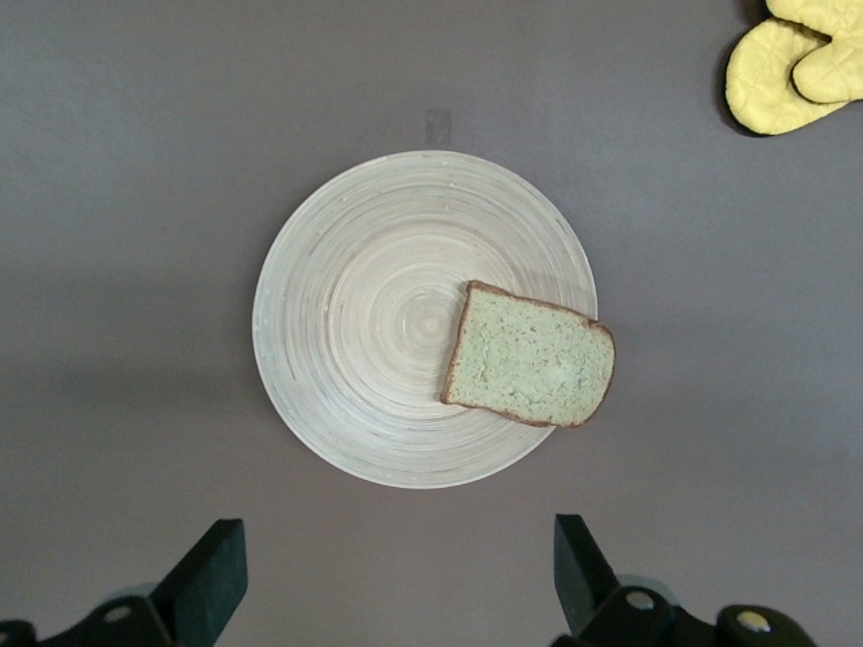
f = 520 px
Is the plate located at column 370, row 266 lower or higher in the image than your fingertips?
higher
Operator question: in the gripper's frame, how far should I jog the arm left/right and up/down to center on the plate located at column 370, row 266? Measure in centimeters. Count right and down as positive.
(-4.9, -9.2)
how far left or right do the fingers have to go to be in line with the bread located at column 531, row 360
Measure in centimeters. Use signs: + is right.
9.6
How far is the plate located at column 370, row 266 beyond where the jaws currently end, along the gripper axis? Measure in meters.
0.310
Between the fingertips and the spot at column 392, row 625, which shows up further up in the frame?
the fingertips
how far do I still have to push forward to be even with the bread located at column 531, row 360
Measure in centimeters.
30.8
